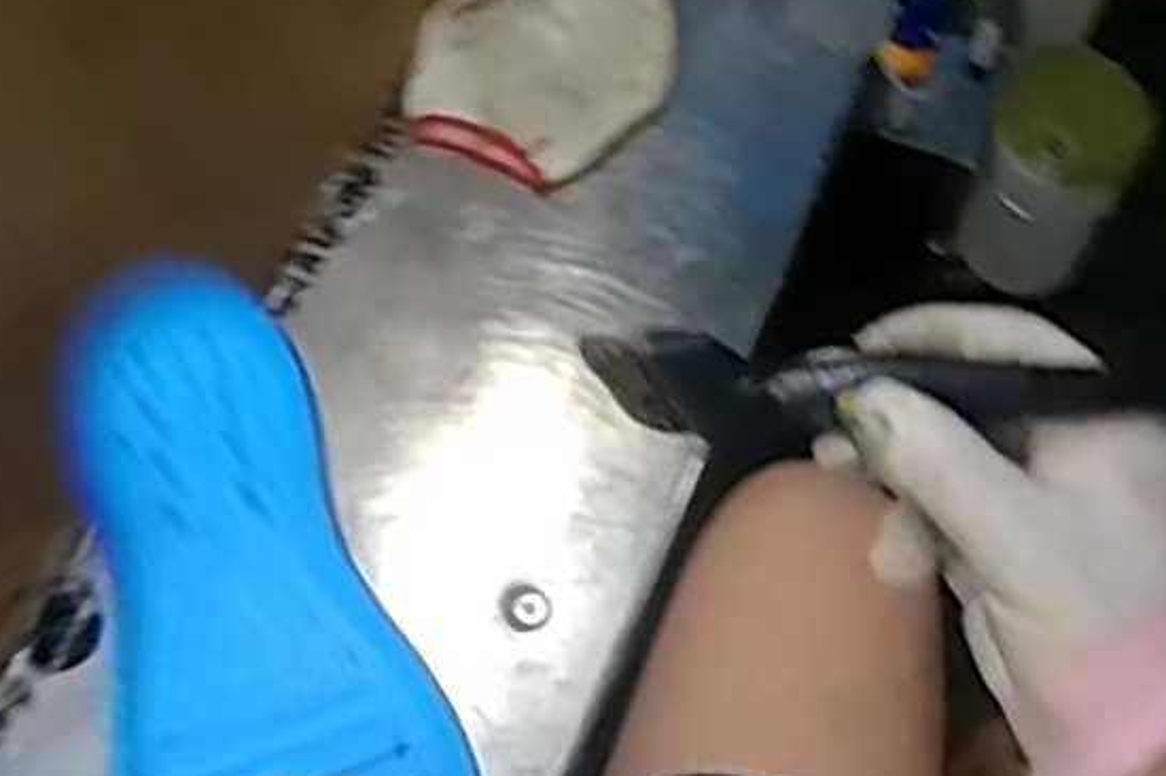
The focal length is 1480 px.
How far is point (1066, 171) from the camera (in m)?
0.764
